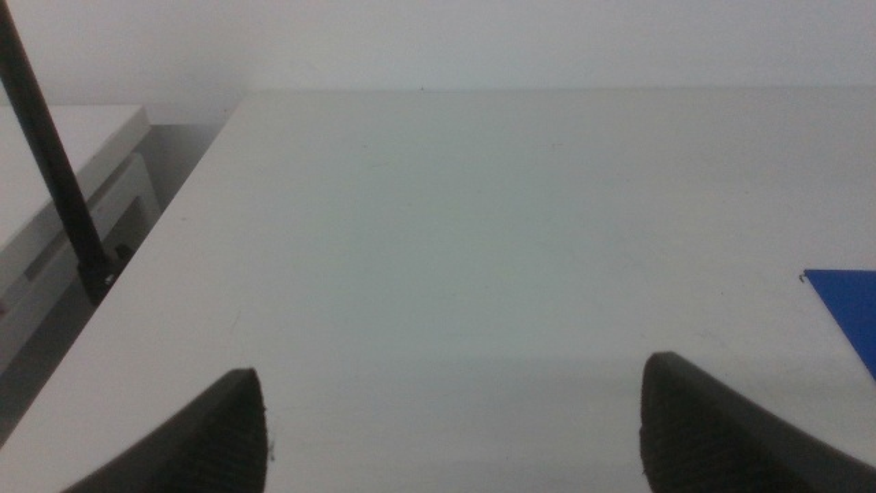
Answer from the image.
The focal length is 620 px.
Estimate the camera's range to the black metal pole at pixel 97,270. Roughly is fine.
45 centimetres
